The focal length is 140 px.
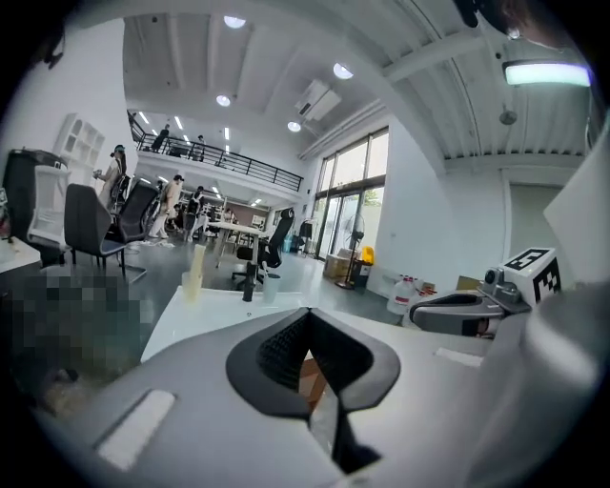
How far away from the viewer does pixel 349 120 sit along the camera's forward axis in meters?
3.516

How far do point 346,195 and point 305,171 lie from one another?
3.098 m

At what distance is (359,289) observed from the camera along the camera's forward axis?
2635 millimetres

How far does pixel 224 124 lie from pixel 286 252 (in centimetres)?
591.4

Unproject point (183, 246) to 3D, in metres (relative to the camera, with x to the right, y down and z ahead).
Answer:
(-2.750, 0.117, 2.574)

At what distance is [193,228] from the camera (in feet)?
10.521

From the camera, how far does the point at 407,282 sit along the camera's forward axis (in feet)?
5.682

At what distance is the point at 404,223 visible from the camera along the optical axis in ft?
7.963

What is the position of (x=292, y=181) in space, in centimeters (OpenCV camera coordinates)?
(-72.8, -275.6, 628.7)

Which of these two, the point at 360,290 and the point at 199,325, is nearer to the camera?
the point at 199,325

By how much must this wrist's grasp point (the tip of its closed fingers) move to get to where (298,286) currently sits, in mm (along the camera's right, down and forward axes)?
(-153, 670, 2102)

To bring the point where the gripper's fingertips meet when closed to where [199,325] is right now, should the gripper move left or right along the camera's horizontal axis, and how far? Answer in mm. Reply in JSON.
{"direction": "left", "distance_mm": 336}

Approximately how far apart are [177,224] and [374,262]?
5.504 metres

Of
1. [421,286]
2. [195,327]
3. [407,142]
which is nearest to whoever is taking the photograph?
[195,327]

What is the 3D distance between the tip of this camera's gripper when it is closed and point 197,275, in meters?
0.541

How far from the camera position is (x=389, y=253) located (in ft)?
8.598

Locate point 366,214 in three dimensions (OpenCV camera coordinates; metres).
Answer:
(1.561, -0.701, 3.622)

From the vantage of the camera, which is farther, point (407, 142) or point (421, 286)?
point (407, 142)

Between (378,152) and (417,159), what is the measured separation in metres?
1.492

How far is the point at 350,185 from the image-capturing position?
419.3 centimetres

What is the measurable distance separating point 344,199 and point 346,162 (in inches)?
57.06

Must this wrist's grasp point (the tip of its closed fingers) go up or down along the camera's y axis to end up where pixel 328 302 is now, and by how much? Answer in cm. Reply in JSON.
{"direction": "down", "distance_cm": 77.4}

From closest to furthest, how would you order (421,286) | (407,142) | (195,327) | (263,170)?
(195,327)
(421,286)
(407,142)
(263,170)

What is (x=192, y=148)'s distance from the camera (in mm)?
4118

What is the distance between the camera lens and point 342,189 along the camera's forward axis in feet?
14.665

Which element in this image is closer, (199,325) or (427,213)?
(199,325)

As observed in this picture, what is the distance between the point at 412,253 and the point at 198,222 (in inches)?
198.20
